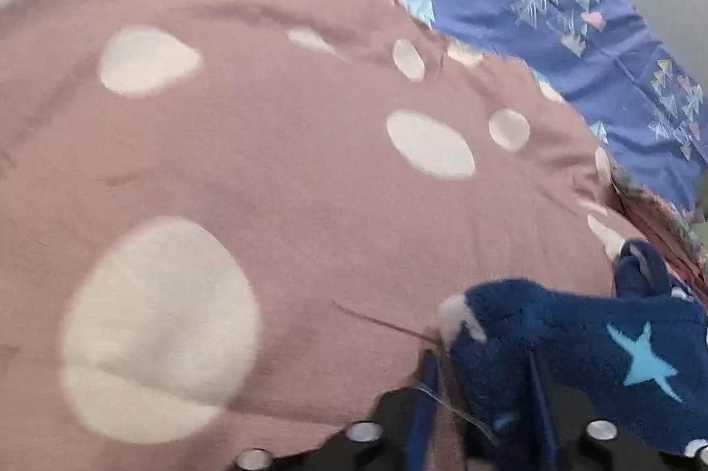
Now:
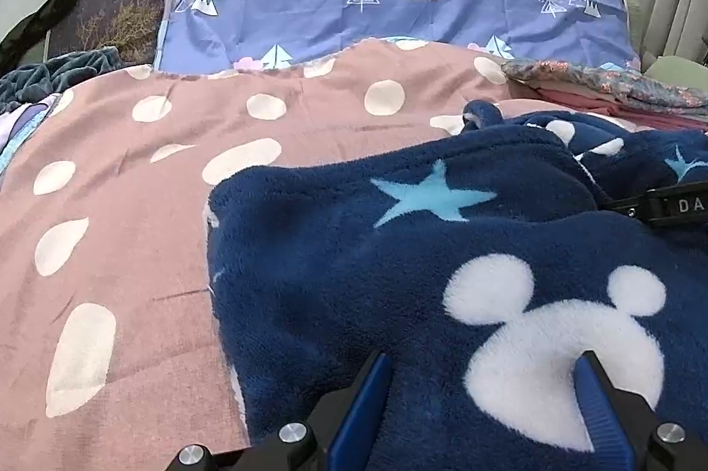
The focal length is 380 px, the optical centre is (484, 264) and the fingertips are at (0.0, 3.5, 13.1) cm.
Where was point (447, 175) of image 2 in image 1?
[652, 339]
